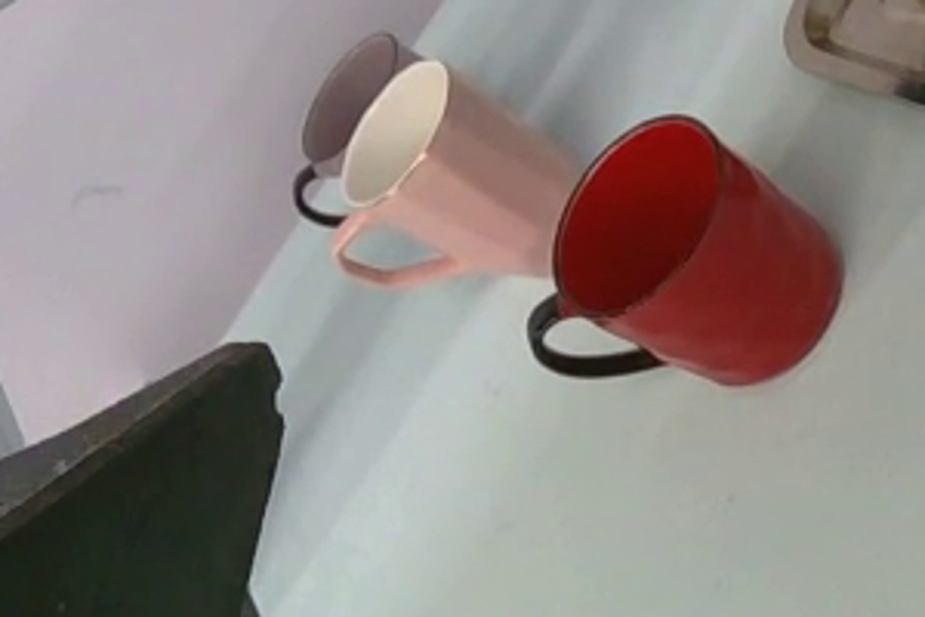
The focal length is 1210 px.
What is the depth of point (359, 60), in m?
0.740
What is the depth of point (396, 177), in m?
0.600
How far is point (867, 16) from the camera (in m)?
0.561
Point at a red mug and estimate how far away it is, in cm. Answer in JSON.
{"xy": [726, 294], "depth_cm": 45.5}
